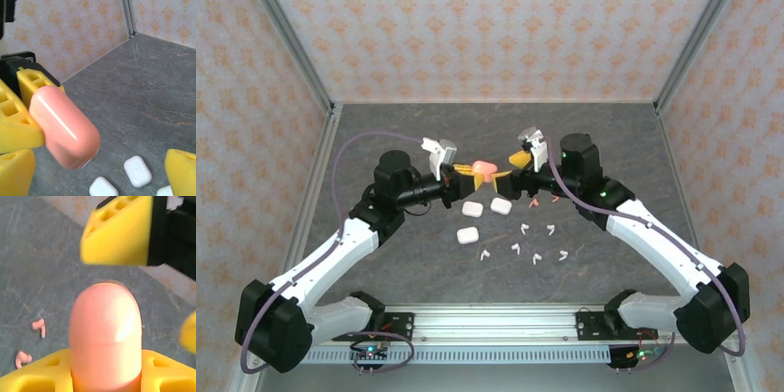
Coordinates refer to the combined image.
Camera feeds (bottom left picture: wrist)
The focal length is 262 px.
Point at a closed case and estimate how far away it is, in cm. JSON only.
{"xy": [105, 341], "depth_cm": 6.7}
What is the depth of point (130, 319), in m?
0.070
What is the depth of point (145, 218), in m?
0.176
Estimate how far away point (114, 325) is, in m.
0.068
